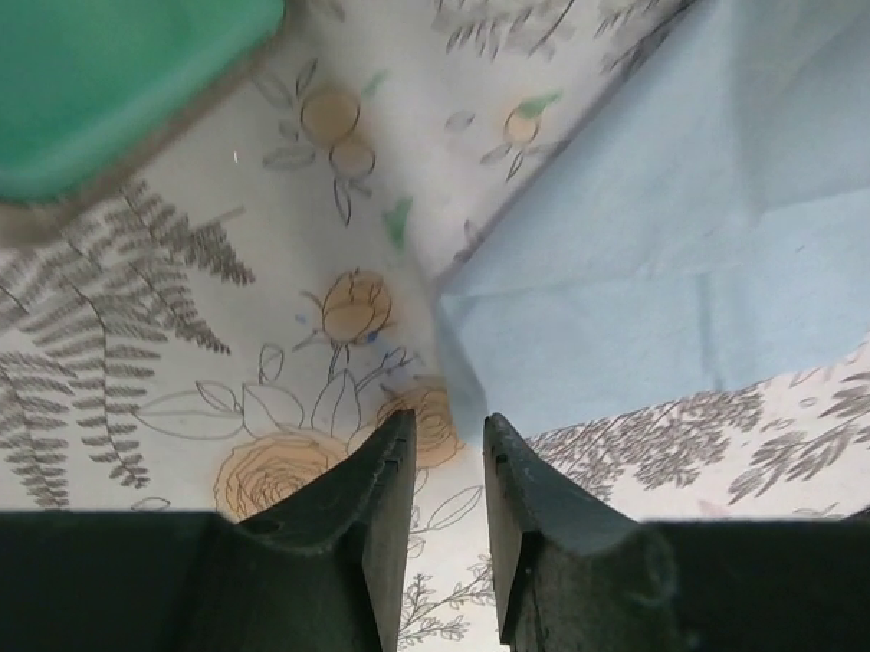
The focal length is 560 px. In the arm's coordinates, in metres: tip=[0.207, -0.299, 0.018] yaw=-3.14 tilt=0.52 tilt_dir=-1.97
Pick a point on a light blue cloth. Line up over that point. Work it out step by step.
Light blue cloth: pixel (683, 245)
Spot straight below the gripper: (443, 412)
Gap right in the picture ≈ 0.063 m
Gap up in the picture ≈ 0.046 m
Picture right, in the arm's axes = (cos(yaw), sin(yaw)) = (cos(-3.14), sin(-3.14)) = (-1.000, -0.002)
Picture up, in the arm's axes = (-sin(yaw), cos(yaw)) = (0.002, -1.000)
Move = gap right * picture right + gap up * picture up = 0.063 * (-1.000, -0.002) + 0.046 * (0.002, -1.000) = (-0.063, -0.046) m
Goal = tip + move = (0.207, -0.299) + (-0.063, -0.046) = (0.144, -0.345) m
Length of the move = sqrt((-0.063)^2 + (-0.046)^2) = 0.078 m
Lined up already (within 0.02 m)? 0.078 >= 0.02, so no
